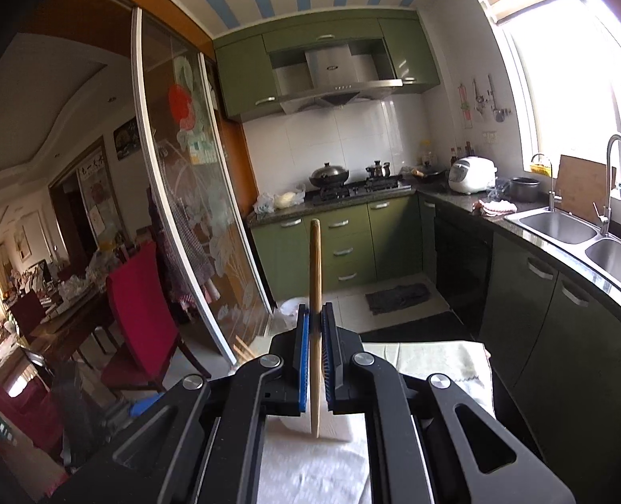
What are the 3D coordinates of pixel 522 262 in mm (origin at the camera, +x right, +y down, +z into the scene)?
(791, 39, 665)

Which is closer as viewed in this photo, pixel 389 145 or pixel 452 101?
pixel 452 101

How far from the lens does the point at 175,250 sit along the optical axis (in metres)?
0.873

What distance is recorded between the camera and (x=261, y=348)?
61.8 cm

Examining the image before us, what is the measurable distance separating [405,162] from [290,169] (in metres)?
1.073

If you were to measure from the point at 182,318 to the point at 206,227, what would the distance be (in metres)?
1.381

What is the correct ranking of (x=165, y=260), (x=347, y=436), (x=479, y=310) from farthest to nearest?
(x=165, y=260) → (x=479, y=310) → (x=347, y=436)

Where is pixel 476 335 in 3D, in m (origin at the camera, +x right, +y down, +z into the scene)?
(0.936, 0.472, 1.104)

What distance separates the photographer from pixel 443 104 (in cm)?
155.5

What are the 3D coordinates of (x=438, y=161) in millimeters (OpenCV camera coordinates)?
(1131, -802, 1864)

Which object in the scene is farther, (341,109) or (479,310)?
(341,109)

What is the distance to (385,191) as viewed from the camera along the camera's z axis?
1.699 meters

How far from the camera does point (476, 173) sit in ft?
3.800

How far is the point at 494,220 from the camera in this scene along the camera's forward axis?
2.714ft

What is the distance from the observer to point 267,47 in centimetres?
138.9

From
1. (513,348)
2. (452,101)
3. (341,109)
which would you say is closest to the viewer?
(513,348)

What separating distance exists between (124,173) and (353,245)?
2.642m

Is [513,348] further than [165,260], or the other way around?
[165,260]

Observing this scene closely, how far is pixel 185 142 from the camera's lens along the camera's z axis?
1.045 m

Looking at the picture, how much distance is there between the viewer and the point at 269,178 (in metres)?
2.173

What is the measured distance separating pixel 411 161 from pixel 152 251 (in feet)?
7.225

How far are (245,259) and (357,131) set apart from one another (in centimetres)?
147.2

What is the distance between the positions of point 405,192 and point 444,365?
145.1cm
